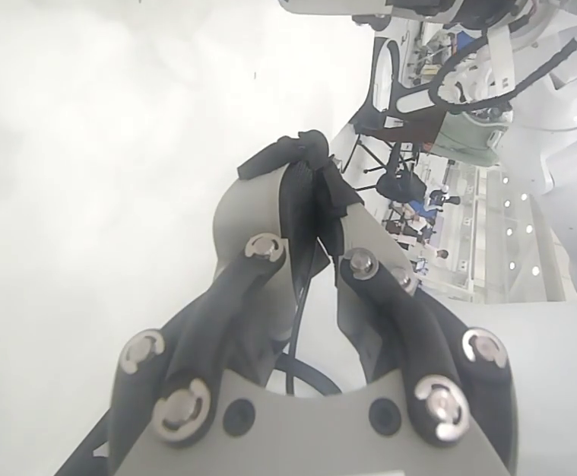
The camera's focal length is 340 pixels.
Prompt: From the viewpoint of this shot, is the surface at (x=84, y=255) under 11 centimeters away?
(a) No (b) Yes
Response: a

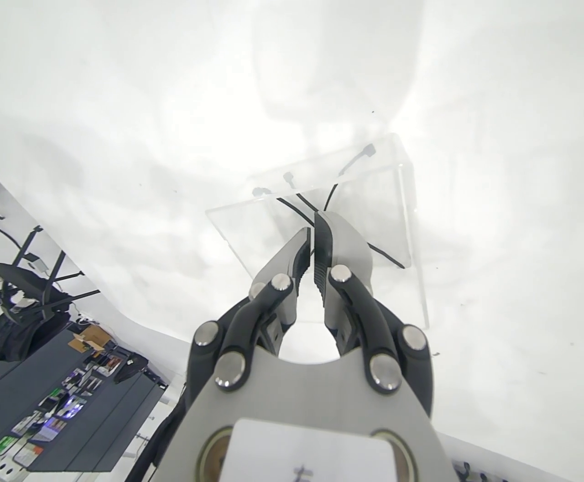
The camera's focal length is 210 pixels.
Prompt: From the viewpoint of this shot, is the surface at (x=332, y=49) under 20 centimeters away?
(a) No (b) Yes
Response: b

